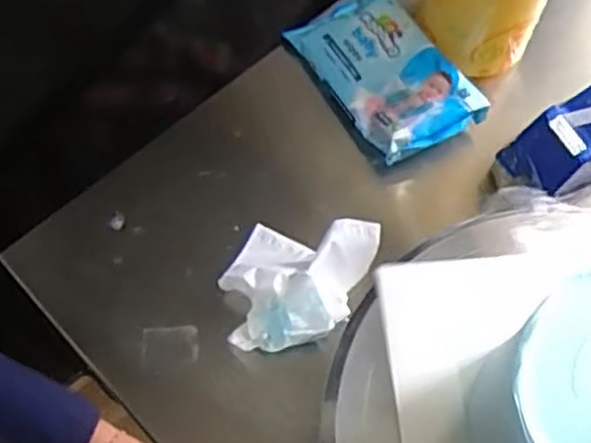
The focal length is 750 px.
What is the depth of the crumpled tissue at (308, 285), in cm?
59.1
